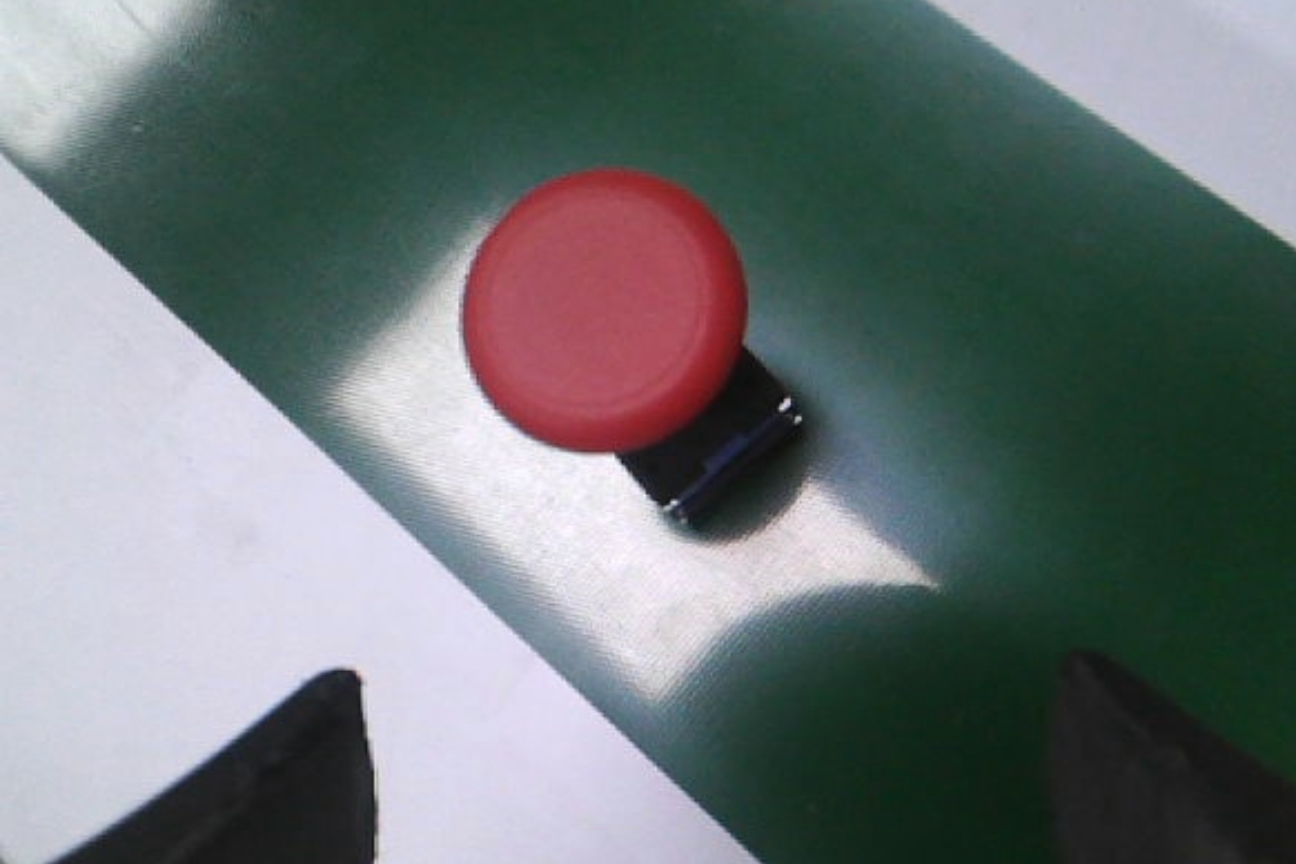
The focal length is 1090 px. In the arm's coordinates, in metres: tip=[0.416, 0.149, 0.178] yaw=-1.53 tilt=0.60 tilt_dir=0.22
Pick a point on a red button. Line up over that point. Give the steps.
Red button: at (606, 290)
Going straight down, the gripper lands at: (789, 728)
Offset right in the image ≈ -0.015 m
Offset up in the image ≈ 0.055 m
Image right, in the arm's axes = (cos(yaw), sin(yaw)) = (cos(-1.53), sin(-1.53)) = (0.041, -0.999)
Image up, in the arm's axes = (-sin(yaw), cos(yaw)) = (0.999, 0.041)
Move = offset right × image right + offset up × image up = -0.015 × (0.041, -0.999) + 0.055 × (0.999, 0.041) = (0.054, 0.017) m
New position = tip + move = (0.416, 0.149) + (0.054, 0.017) = (0.470, 0.166) m
Distance to move = √(0.054² + 0.017²) = 0.057 m
Lined up already (within 0.02 m)? 0.057 ≥ 0.02, so no
